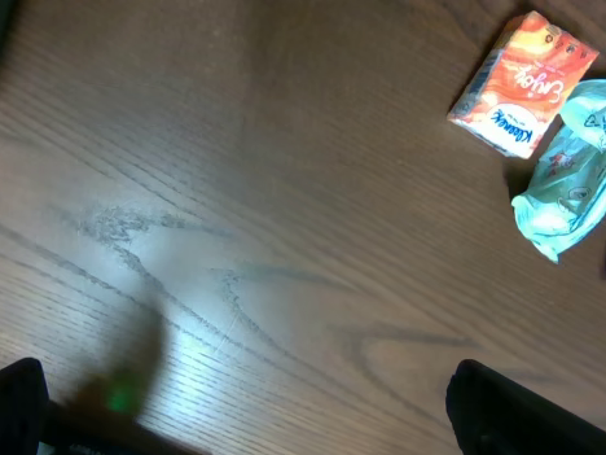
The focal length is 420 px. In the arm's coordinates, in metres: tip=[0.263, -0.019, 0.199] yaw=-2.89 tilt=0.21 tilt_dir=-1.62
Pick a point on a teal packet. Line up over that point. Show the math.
Teal packet: pixel (596, 154)
Going straight down, the gripper lands at: (226, 204)
Error right in the picture ≈ 0.237 m
Error up in the picture ≈ 0.040 m
Picture right, in the arm's axes = (cos(yaw), sin(yaw)) = (cos(-2.89), sin(-2.89)) = (-0.969, -0.249)
Picture up, in the arm's axes = (-sin(yaw), cos(yaw)) = (0.249, -0.969)
Move = error right × picture right + error up × picture up = 0.237 × (-0.969, -0.249) + 0.040 × (0.249, -0.969) = (-0.220, -0.098) m
Goal = tip + move = (0.263, -0.019) + (-0.220, -0.098) = (0.043, -0.117) m
Distance to move = √((-0.220)² + (-0.098)²) = 0.241 m
Lined up already (within 0.02 m)? 0.241 ≥ 0.02, so no
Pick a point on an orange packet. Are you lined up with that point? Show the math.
Orange packet: pixel (538, 62)
Going straight down, the gripper lands at: (226, 204)
Error right in the picture ≈ 0.187 m
Error up in the picture ≈ 0.094 m
Picture right, in the arm's axes = (cos(yaw), sin(yaw)) = (cos(-2.89), sin(-2.89)) = (-0.969, -0.249)
Picture up, in the arm's axes = (-sin(yaw), cos(yaw)) = (0.249, -0.969)
Move = error right × picture right + error up × picture up = 0.187 × (-0.969, -0.249) + 0.094 × (0.249, -0.969) = (-0.158, -0.138) m
Goal = tip + move = (0.263, -0.019) + (-0.158, -0.138) = (0.105, -0.157) m
Distance to move = √((-0.158)² + (-0.138)²) = 0.210 m
Lined up (within 0.02 m)? 0.210 ≥ 0.02, so no
